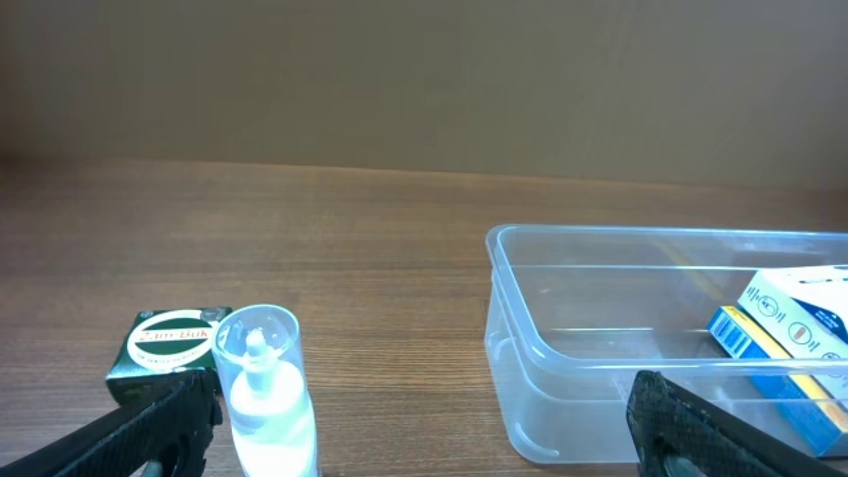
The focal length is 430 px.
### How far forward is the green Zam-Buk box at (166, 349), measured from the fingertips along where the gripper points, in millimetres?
Around 148 millimetres

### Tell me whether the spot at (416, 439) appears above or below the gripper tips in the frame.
Below

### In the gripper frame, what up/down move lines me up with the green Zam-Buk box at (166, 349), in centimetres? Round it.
Down: 11 centimetres

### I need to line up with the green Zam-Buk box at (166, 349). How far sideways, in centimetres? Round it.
Left: 17 centimetres

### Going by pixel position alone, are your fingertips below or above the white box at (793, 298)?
Below

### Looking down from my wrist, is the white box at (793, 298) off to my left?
No

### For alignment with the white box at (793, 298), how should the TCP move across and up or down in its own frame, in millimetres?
Right: 261 millimetres, down: 98 millimetres

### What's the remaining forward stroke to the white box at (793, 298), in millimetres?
Around 182 millimetres

